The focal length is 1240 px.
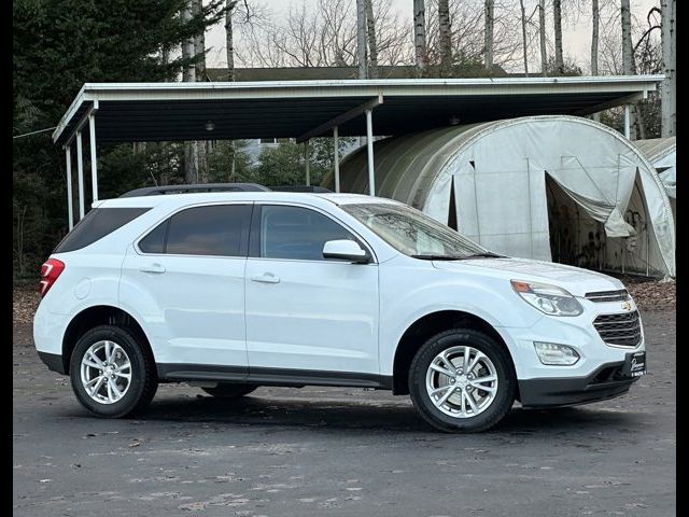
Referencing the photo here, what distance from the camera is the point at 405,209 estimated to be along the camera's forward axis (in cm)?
1091

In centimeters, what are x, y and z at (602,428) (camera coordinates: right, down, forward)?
(200, 131, 962)

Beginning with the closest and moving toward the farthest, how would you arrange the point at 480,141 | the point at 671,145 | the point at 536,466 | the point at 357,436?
1. the point at 536,466
2. the point at 357,436
3. the point at 480,141
4. the point at 671,145

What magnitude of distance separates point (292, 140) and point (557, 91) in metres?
23.7

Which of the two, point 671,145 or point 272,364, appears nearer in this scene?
point 272,364

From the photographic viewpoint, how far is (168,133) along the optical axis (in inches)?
1137

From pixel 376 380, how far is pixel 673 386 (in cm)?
389

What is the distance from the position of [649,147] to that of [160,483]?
2504 cm

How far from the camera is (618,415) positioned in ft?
33.7

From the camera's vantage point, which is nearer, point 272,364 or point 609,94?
point 272,364

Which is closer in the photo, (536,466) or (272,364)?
(536,466)

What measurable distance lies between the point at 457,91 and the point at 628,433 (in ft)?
50.5

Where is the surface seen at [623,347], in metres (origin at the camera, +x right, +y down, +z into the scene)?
(2.10, 0.67, 9.34)

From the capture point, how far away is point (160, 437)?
9.65 metres

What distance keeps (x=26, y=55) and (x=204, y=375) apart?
20.1m

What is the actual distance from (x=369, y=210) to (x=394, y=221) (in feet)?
0.75

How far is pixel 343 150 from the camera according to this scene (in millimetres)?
55094

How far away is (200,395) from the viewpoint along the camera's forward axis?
485 inches

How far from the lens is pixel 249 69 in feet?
233

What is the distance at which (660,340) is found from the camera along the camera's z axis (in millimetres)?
16141

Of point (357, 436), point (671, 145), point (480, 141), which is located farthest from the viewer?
point (671, 145)

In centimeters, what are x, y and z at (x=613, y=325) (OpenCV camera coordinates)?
(202, 51, 935)

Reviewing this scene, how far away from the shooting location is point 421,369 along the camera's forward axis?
940 cm
